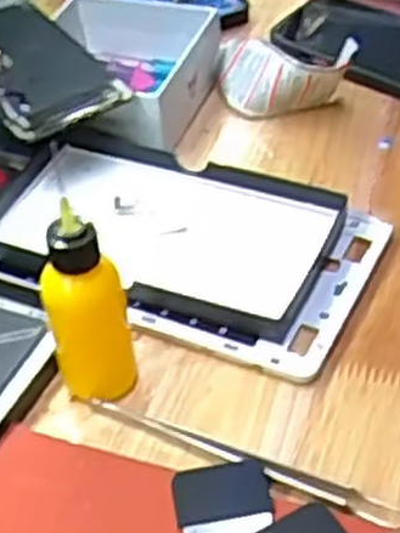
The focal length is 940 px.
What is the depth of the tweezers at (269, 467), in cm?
41.4
